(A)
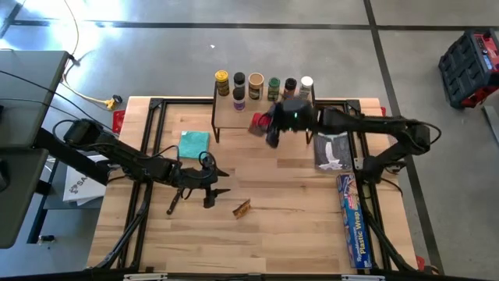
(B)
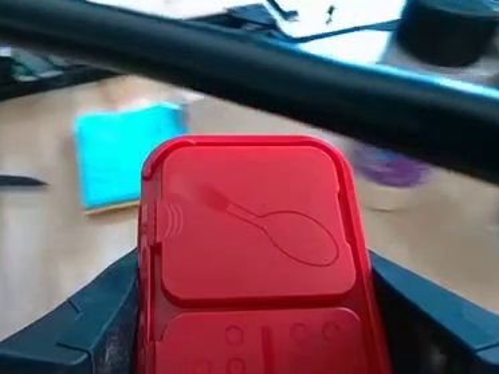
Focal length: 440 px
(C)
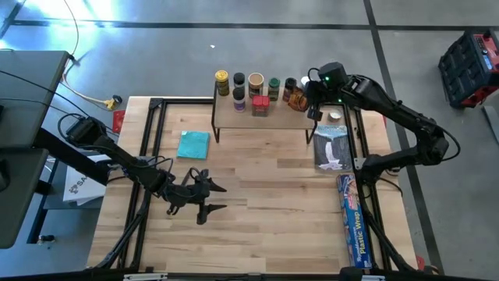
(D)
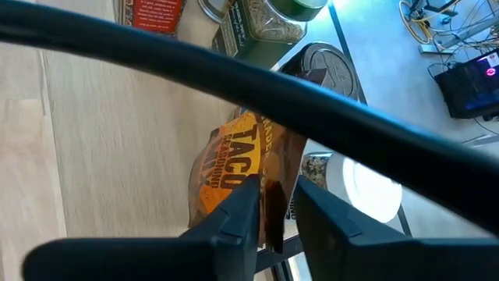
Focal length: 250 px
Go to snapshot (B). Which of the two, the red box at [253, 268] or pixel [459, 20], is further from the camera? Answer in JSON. {"estimate": "pixel [459, 20]"}
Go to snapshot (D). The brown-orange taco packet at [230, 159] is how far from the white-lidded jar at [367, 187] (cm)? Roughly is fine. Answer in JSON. {"estimate_cm": 7}
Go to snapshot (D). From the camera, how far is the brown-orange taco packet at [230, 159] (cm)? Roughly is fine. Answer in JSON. {"estimate_cm": 13}
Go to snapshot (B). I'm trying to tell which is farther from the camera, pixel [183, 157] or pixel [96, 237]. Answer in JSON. {"estimate": "pixel [96, 237]"}
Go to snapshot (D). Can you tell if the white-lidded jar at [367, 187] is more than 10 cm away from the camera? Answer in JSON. {"estimate": true}
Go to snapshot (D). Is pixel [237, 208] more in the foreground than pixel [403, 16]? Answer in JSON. {"estimate": true}
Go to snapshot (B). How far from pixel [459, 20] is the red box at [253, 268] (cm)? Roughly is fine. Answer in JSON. {"estimate_cm": 13}
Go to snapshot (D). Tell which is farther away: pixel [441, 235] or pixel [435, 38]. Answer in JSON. {"estimate": "pixel [435, 38]"}
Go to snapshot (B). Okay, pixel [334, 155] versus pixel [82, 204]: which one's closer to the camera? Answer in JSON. {"estimate": "pixel [334, 155]"}
